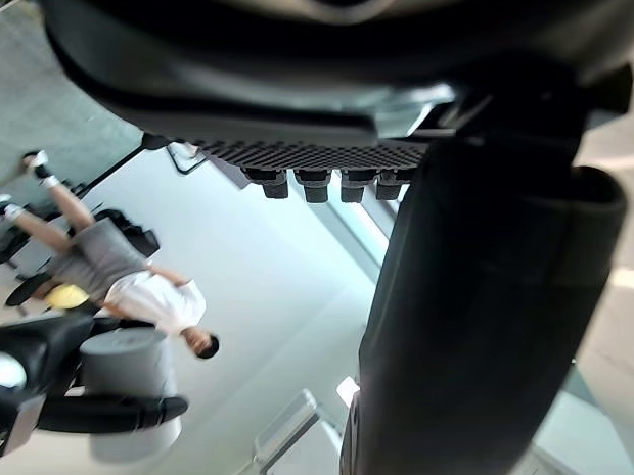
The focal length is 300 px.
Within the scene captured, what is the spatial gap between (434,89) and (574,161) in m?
0.024

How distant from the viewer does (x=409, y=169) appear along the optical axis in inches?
4.02

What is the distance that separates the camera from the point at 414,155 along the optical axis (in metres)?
0.072

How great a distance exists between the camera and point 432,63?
0.043 meters

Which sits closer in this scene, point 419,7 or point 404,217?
point 419,7

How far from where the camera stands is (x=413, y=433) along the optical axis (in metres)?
0.058

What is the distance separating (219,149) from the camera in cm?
7.1

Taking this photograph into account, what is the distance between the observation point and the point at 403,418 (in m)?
0.059

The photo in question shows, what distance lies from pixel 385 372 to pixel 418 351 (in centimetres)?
1.0

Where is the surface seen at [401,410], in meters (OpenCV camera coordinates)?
(0.017, 0.034, 0.059)

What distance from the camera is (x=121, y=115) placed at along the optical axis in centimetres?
5.6

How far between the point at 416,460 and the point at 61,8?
0.313 ft

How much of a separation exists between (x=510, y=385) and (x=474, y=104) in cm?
4.8

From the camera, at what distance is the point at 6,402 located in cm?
22.6

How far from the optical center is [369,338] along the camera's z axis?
70 millimetres

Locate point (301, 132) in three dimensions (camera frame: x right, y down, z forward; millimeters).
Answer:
(-3, -19, 56)

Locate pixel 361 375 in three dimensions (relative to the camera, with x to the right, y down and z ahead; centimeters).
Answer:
(1.1, 3.3, 7.0)

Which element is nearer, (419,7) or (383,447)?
(419,7)

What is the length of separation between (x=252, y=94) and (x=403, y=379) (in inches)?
2.24

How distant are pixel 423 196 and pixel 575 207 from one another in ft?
0.071

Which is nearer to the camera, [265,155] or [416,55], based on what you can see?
[416,55]
